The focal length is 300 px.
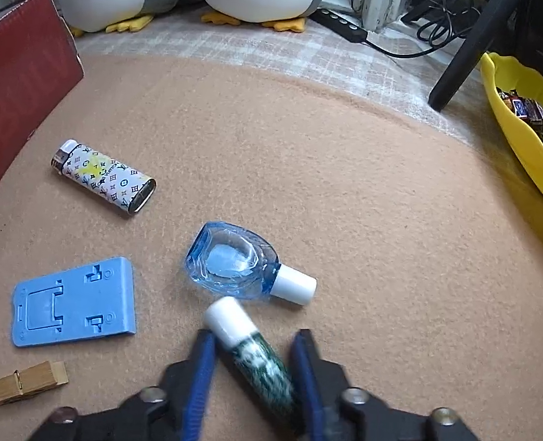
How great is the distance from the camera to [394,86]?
21.9 centimetres

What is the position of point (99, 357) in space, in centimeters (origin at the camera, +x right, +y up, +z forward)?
(-8.0, -6.2, 11.3)

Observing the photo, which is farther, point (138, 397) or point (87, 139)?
point (87, 139)

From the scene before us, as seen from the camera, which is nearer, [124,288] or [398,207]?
[124,288]

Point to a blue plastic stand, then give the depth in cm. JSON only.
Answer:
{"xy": [74, 302], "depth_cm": 11.9}

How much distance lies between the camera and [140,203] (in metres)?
0.150

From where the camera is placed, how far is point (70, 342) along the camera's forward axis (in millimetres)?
115

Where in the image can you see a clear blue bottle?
(236, 263)

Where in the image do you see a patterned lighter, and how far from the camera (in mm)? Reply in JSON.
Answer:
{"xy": [104, 177], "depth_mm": 149}

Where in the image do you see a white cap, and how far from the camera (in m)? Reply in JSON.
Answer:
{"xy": [231, 321], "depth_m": 0.112}

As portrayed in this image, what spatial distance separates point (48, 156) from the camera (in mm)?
172

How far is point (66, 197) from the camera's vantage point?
155mm

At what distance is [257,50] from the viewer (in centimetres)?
23.5

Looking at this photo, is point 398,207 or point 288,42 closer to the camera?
point 398,207

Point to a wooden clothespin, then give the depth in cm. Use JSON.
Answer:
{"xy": [23, 383], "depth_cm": 9.1}

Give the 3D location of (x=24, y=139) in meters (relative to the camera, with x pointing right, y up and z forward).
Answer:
(-0.193, 0.074, 0.176)

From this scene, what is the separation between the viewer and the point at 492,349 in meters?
0.122

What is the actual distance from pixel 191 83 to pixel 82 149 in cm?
9.4

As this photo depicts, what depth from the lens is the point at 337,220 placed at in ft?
0.504

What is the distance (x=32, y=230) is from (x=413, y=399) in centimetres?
23.0

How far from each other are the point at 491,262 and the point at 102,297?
214mm

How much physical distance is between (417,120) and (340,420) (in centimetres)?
20.6
